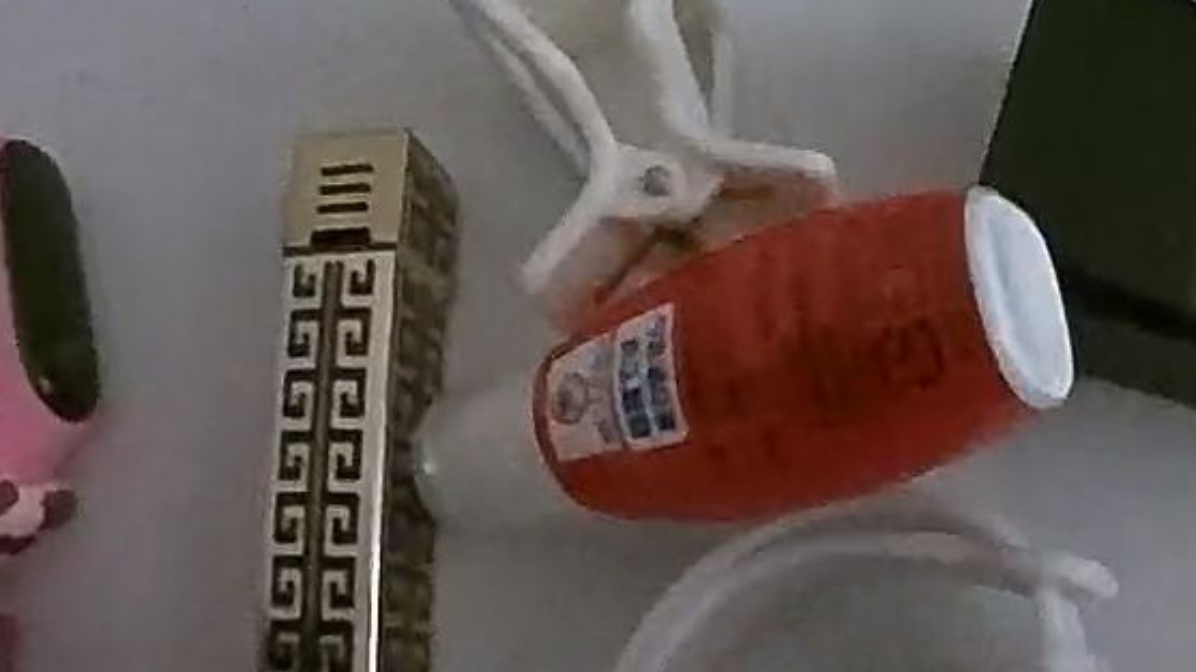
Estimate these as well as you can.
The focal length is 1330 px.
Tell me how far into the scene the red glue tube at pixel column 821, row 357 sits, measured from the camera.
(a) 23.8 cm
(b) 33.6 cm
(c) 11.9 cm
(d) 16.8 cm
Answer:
(c) 11.9 cm
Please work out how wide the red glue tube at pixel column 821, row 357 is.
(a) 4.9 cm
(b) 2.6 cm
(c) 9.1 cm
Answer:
(b) 2.6 cm
